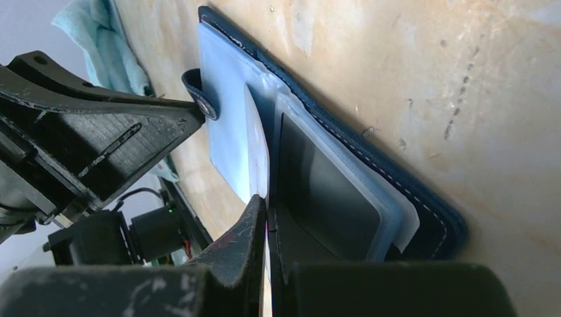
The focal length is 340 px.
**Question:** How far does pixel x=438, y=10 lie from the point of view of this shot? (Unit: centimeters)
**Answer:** It's 7.0 centimeters away.

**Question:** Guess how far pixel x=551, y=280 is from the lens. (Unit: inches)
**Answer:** It's 2.7 inches away.

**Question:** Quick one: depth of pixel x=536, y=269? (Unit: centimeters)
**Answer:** About 7.0 centimeters.

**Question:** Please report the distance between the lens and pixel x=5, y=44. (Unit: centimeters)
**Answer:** Maybe 52.3 centimeters.

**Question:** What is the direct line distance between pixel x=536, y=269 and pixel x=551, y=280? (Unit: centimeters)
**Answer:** Straight line: 0.3 centimeters.

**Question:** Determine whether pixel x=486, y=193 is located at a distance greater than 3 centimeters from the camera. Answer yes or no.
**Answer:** yes

